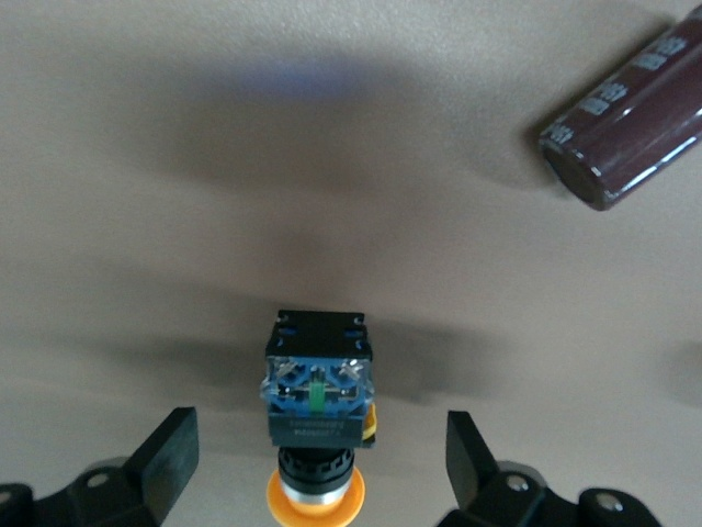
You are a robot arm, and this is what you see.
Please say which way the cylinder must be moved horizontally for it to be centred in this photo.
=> Left.
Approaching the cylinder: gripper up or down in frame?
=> Up.
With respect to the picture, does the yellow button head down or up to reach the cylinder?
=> Up.
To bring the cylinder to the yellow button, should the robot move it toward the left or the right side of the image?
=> Left.
